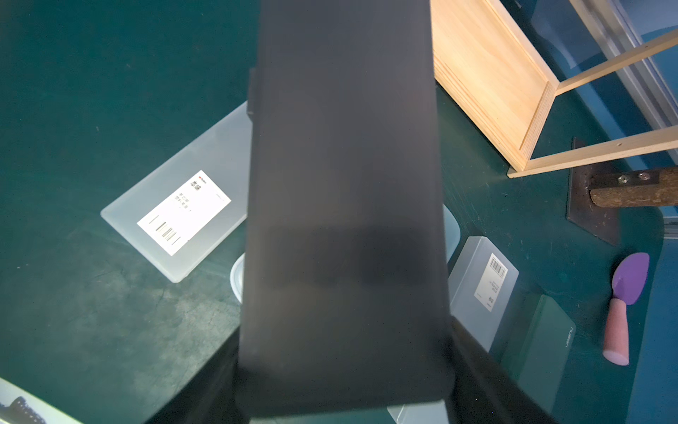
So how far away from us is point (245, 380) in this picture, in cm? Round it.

about 6 cm

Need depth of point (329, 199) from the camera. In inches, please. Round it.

about 3 in

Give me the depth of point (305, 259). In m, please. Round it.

about 0.08 m

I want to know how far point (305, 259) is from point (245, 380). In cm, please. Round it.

about 3 cm

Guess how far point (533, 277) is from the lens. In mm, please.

about 354 mm

